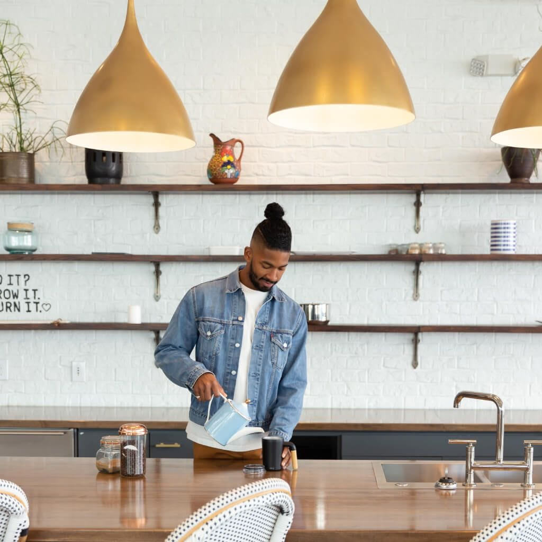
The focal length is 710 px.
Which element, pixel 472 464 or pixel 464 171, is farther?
pixel 464 171

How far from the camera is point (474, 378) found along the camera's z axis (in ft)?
13.2

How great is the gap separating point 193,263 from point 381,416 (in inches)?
53.4

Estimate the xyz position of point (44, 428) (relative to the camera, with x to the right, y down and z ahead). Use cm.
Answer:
(-113, 79, 352)

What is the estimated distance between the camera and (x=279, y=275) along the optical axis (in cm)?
242

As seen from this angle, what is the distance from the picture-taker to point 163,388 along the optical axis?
4062mm

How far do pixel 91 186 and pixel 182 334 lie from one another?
1.72 metres

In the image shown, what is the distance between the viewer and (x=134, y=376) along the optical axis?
4074 millimetres

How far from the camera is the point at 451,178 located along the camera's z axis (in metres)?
4.04

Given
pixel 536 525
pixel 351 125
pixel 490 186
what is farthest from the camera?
pixel 490 186

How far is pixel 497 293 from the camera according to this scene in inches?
159

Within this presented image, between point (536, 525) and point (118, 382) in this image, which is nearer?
point (536, 525)

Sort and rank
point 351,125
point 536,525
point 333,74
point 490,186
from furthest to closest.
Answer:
point 490,186 > point 351,125 > point 333,74 > point 536,525

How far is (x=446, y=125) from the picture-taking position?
4.05 m

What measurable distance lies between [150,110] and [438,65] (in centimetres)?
246

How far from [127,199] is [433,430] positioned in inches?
83.0

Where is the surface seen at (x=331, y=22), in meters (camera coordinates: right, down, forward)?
(0.16, -0.65, 1.85)

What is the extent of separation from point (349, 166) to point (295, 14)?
930 mm

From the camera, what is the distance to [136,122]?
208 cm

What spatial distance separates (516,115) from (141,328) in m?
2.43

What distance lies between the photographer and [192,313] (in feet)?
8.23

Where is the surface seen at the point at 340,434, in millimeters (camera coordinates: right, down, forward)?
(343, 807, 3479)

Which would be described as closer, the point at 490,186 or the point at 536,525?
the point at 536,525
